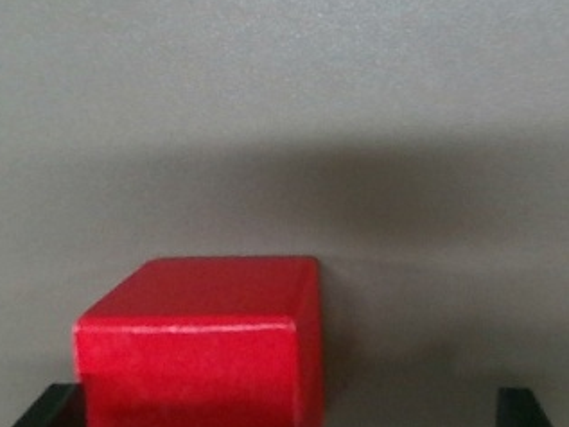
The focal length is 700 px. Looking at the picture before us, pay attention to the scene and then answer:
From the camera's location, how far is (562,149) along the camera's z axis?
0.176m

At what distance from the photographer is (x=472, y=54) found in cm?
17.4

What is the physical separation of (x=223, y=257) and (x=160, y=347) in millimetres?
48

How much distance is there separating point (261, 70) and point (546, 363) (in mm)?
111

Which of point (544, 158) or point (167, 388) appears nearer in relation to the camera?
point (167, 388)

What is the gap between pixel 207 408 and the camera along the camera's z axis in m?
0.152

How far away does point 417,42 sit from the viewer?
0.176 meters

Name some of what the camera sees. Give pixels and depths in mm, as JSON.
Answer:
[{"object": "red block", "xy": [205, 395], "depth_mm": 152}]

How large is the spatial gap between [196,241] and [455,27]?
0.297 ft

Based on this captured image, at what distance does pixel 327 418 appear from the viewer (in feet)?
0.664

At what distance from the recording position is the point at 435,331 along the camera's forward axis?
0.192 metres

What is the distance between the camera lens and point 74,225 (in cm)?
20.0

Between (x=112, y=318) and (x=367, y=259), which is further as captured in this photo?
(x=367, y=259)

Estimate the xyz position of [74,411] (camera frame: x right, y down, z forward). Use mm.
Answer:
(-43, 41, 152)

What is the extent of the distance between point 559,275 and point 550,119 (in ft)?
0.138

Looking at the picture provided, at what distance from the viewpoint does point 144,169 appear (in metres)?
0.194

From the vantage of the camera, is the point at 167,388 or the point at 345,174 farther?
the point at 345,174

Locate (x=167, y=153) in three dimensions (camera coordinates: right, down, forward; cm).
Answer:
(-3.1, -1.7, 19.2)
